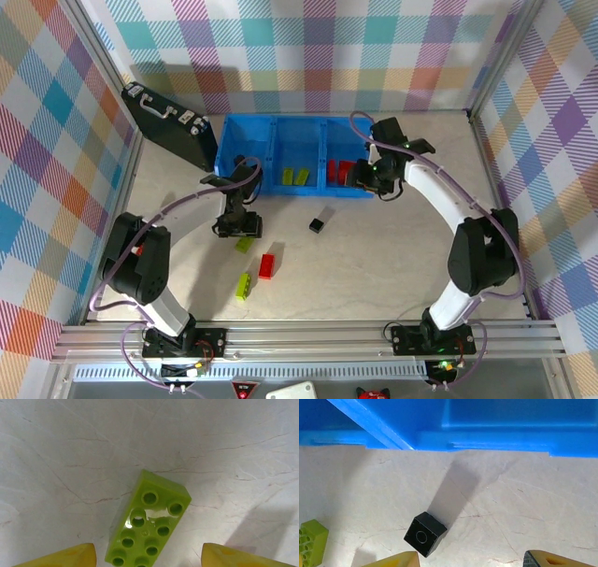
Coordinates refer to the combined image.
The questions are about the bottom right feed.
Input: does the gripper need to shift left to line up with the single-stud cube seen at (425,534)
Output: yes
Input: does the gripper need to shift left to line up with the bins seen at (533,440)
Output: no
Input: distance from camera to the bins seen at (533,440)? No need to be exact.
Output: approx. 0.15 m
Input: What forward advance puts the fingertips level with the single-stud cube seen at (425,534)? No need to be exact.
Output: approx. 0.12 m
